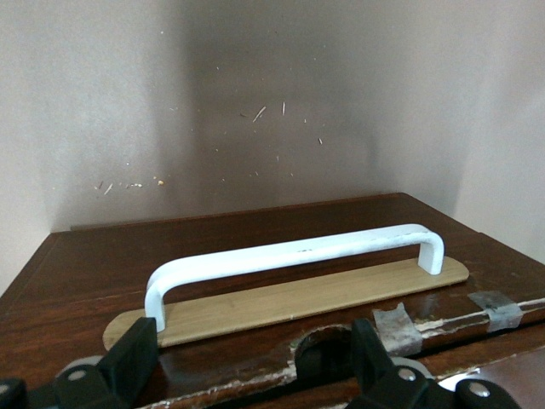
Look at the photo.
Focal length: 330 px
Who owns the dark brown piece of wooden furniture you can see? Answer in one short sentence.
I can't tell who owns it from a photo.
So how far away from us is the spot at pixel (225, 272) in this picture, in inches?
6.1 inches.
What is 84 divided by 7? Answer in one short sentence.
84 divided by 7 is 12.
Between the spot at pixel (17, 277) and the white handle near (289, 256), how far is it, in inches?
Roughly 7.2 inches.
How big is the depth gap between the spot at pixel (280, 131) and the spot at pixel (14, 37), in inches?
Depth difference is 3.1 inches.
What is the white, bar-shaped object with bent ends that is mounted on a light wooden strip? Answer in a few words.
A white handle
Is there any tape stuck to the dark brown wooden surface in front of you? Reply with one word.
Yes
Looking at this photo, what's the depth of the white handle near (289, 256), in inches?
It's about 6.4 inches away.
